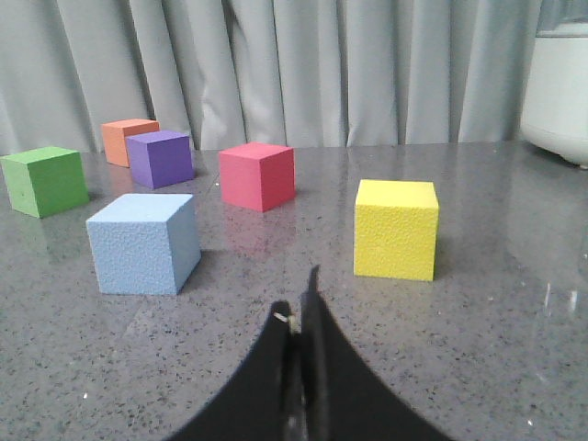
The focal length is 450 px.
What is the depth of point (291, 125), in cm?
76.7
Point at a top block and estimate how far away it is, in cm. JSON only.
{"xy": [255, 169], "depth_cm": 47.8}
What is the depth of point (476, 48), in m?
0.710
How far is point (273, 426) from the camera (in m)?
0.064
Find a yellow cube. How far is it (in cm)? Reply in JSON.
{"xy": [397, 211], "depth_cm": 32.9}
